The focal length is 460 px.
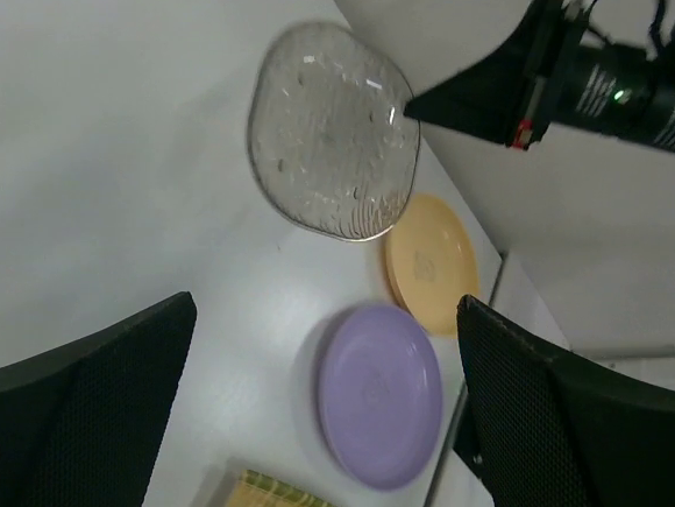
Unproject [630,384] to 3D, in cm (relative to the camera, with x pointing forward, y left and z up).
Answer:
(7.8, -5.1, -2.3)

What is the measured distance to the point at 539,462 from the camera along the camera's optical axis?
8.4 cm

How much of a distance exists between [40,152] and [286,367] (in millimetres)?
279

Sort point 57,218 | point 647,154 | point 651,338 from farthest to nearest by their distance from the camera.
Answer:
point 651,338 → point 647,154 → point 57,218

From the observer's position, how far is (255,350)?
1.416ft

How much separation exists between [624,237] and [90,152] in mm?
741

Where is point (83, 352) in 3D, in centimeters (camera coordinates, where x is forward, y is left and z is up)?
(9.4, 5.2, -2.0)

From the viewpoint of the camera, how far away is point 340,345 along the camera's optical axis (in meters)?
0.493

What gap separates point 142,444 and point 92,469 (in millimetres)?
22

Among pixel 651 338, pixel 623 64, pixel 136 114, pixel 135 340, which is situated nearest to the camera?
pixel 135 340

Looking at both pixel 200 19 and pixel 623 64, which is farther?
pixel 200 19

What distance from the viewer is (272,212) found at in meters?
0.481

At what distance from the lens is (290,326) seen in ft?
1.526

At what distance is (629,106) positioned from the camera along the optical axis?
0.974ft

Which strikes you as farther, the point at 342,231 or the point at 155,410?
the point at 342,231

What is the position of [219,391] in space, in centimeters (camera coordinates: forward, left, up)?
(39.8, 10.3, -11.9)

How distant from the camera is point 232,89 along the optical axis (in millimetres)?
480

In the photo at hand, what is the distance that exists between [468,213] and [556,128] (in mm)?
190

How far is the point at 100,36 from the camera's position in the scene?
15.47 inches

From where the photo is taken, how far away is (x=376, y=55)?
33.6 cm

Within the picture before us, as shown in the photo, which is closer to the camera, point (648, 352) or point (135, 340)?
point (135, 340)

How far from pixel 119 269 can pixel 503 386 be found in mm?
335
